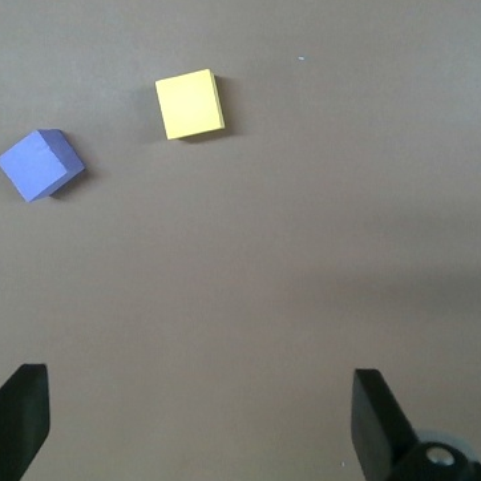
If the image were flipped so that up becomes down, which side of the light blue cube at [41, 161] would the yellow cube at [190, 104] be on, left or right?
right
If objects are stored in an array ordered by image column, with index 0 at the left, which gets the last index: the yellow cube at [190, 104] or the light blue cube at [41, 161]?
the yellow cube
